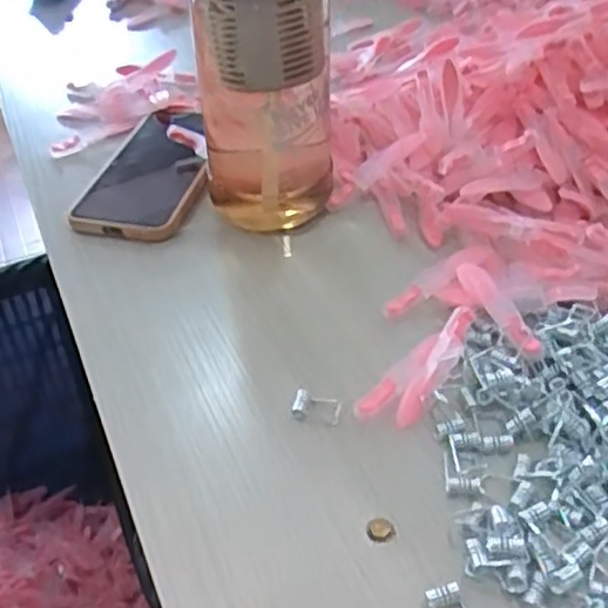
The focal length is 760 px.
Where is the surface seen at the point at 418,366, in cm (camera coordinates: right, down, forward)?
(5.7, 3.1, 38.7)

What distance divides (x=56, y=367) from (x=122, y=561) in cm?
31.0

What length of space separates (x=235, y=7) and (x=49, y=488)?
38.26 inches

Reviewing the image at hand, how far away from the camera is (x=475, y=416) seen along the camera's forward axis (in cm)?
36.7

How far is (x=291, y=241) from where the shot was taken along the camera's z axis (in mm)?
481

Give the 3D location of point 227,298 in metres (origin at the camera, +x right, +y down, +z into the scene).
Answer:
(-0.046, -0.003, 0.450)

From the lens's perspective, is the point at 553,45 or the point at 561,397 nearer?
the point at 561,397

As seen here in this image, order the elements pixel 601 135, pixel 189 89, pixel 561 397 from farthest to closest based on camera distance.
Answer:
pixel 189 89 → pixel 601 135 → pixel 561 397

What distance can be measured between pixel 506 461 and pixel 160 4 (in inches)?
25.26

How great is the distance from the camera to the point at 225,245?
0.488 metres

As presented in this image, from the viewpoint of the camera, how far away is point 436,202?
1.574 feet

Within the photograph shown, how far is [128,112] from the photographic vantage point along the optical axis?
59.5 cm

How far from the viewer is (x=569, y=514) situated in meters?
0.326

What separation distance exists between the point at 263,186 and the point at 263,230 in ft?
0.096

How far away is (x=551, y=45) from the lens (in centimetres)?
50.5

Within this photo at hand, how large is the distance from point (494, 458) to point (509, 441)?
11mm

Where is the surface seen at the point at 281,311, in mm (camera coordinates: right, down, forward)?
(-14, 4, 443)

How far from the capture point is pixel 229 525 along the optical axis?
338 millimetres

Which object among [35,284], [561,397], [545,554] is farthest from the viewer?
[35,284]

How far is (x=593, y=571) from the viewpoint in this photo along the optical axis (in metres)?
0.310

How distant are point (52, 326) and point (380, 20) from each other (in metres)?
0.632

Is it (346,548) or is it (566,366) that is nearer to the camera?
(346,548)

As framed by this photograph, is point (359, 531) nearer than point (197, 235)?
Yes
